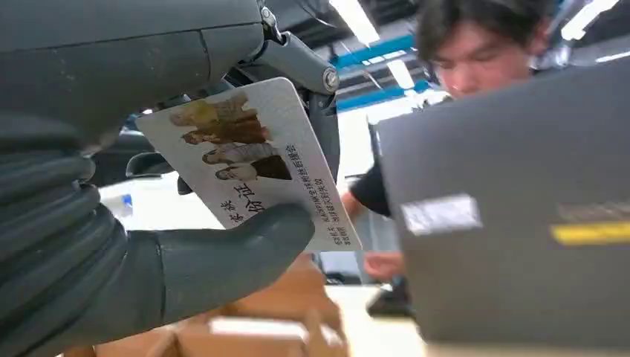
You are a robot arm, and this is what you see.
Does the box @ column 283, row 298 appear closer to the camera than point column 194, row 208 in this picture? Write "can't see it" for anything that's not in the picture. Yes
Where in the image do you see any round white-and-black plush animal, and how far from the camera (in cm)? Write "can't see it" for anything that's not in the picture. can't see it
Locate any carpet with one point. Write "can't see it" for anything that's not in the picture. can't see it
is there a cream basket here No
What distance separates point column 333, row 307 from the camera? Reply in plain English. Its depth is about 20.6 cm.
